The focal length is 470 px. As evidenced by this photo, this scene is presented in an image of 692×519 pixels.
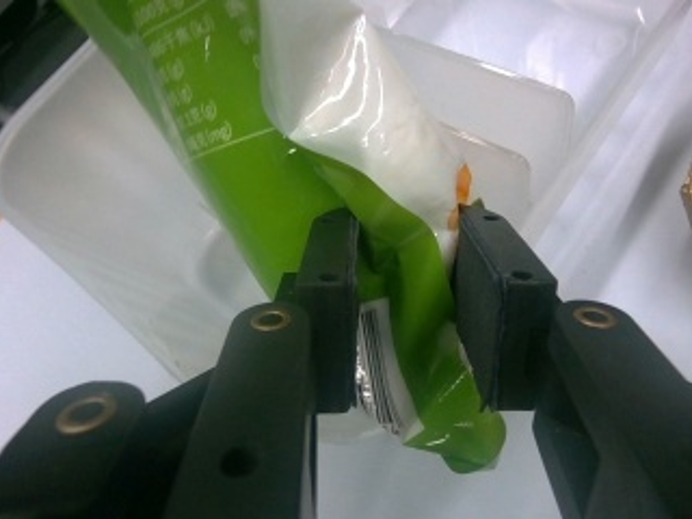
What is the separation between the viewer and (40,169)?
0.148 meters

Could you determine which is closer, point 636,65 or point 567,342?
point 567,342

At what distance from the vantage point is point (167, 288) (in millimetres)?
225

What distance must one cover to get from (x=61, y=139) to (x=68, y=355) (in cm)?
12.0

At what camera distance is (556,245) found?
17.7cm

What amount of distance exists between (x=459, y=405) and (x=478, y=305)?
27mm

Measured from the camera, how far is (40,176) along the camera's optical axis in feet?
0.486

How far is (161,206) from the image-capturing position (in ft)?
0.626

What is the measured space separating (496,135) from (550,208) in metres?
0.044

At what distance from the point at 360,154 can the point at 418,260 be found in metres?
0.025

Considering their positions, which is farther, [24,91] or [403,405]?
[24,91]

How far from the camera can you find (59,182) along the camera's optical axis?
0.503ft

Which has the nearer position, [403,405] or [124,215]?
[403,405]

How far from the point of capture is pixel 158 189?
0.611 feet

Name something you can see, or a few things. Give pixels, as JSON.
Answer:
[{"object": "green pouch", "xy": [349, 163]}]

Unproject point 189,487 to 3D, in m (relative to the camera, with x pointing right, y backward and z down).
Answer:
(-0.016, -0.049, 0.024)

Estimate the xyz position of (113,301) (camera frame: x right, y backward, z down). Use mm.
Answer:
(-109, -227, 20)

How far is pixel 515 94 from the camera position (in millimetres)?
210
